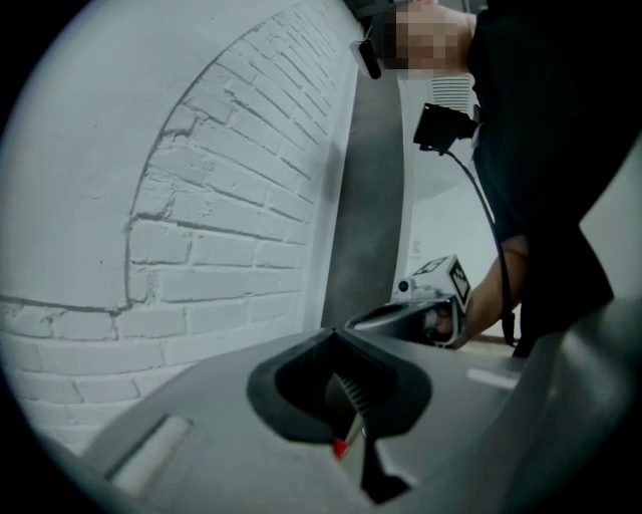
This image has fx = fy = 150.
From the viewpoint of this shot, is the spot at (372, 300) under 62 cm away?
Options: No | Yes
Yes
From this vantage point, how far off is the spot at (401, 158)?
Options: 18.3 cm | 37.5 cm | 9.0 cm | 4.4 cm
37.5 cm
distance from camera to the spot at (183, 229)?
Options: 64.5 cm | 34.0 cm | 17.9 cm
17.9 cm
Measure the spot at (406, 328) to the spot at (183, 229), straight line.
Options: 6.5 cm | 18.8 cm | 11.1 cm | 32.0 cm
32.0 cm
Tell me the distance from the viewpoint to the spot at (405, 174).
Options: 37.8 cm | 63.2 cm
37.8 cm
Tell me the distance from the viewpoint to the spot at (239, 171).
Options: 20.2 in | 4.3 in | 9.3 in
9.3 in
